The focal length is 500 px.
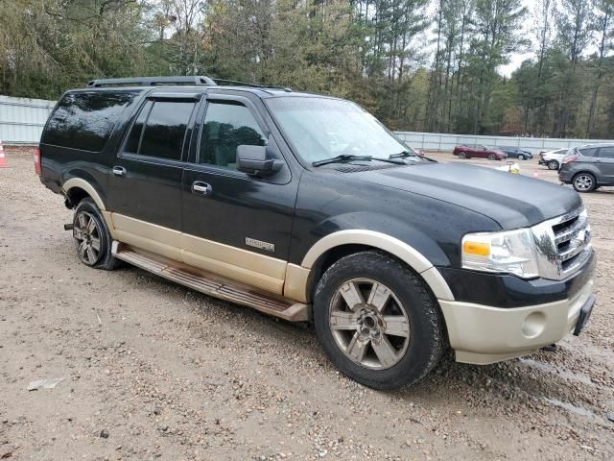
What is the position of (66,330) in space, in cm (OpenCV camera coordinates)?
(-188, 78, 391)

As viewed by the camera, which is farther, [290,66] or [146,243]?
[290,66]

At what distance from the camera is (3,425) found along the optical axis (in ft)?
8.96

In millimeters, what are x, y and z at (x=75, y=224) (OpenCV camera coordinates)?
(-2554, -69, 5516)

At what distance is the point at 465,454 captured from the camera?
265 cm

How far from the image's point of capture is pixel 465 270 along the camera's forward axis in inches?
109

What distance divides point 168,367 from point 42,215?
6045 millimetres

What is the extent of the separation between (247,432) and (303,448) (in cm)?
33

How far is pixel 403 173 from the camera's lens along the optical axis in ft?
11.5

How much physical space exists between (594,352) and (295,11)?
3448 centimetres

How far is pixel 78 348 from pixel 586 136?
72104 millimetres

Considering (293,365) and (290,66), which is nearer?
(293,365)

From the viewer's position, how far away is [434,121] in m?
69.1

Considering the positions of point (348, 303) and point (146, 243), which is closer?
point (348, 303)

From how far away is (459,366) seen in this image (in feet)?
11.8

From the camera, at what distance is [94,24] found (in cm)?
2355

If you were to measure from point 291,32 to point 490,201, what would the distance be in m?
33.5

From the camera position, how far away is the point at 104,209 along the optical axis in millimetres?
5043

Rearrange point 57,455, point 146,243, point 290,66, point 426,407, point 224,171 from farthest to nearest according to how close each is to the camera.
point 290,66
point 146,243
point 224,171
point 426,407
point 57,455

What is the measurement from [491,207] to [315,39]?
38.2 meters

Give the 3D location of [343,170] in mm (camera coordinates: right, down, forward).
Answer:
(259, -420, 3504)

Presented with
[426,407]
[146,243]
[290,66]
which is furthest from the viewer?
[290,66]

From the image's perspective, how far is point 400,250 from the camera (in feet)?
9.65
